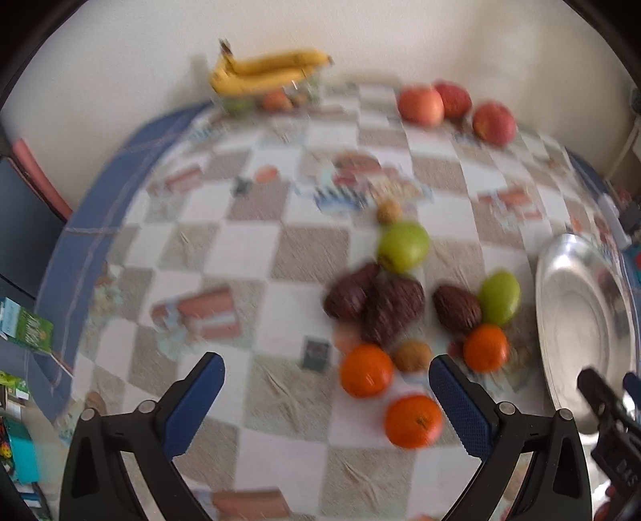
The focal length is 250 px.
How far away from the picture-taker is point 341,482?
131 millimetres

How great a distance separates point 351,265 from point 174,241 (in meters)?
0.188

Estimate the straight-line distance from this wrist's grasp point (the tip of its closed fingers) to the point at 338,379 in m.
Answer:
0.050

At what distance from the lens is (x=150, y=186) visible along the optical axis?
10.75 inches

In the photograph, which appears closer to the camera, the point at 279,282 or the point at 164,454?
the point at 164,454

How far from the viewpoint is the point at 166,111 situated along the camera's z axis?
1.353ft

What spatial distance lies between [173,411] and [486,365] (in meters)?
0.182

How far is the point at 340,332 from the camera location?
0.179 m

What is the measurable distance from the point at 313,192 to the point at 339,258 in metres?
0.082

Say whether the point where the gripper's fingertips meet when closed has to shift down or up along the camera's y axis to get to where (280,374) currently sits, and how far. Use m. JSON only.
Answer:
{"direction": "down", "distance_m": 0.032}

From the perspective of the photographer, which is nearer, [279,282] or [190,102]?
[279,282]

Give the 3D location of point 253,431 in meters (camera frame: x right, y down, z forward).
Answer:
(-0.052, 0.110, 0.151)

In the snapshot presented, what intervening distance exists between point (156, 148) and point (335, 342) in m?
0.467

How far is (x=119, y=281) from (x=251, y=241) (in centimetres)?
17.4

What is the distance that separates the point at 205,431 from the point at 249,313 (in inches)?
4.14

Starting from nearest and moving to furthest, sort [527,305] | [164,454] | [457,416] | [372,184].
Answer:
[164,454] → [457,416] → [527,305] → [372,184]

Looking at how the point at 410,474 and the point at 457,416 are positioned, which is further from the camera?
the point at 410,474

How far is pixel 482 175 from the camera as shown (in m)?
0.238

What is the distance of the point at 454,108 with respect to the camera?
0.926ft

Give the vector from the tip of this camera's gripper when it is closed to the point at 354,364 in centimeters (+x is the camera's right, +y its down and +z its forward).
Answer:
(1.9, 1.6, 1.4)

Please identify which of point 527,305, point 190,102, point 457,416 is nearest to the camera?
point 457,416

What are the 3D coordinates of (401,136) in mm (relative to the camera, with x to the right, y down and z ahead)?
(101, -191, 271)

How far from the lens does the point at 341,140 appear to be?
273mm

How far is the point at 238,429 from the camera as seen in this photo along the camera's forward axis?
15.2 centimetres

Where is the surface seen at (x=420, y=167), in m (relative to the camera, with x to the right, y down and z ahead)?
(0.110, -0.131, 0.246)

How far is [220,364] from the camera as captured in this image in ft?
0.336

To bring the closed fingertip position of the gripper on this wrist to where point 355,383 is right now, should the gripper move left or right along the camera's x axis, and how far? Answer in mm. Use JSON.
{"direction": "right", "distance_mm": 19}
